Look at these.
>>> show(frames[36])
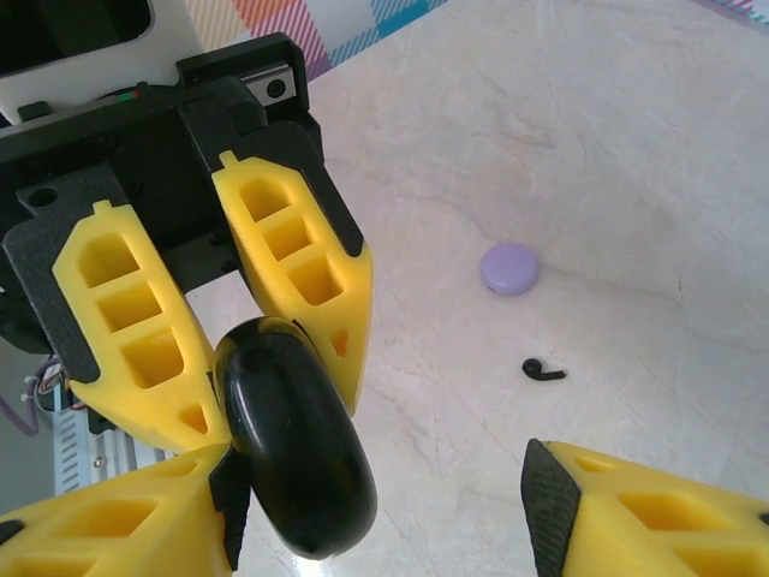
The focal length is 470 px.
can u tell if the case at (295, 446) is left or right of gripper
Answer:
left
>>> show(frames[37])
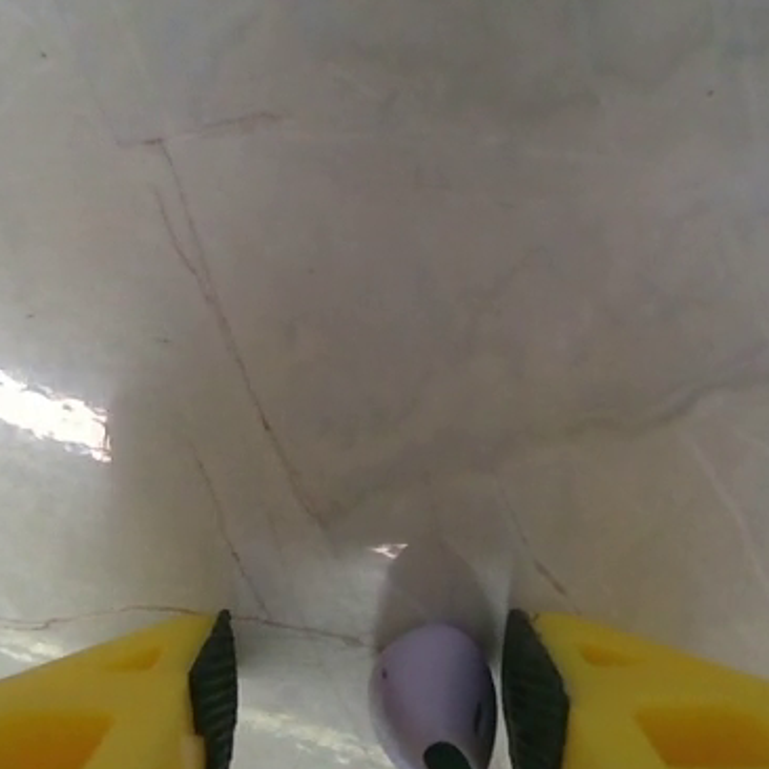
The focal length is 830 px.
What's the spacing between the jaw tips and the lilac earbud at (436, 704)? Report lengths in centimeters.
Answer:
about 1.1 cm
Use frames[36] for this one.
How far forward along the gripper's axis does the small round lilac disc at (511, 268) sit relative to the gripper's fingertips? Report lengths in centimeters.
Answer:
about 30.6 cm
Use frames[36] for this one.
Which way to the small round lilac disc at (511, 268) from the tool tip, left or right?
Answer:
right
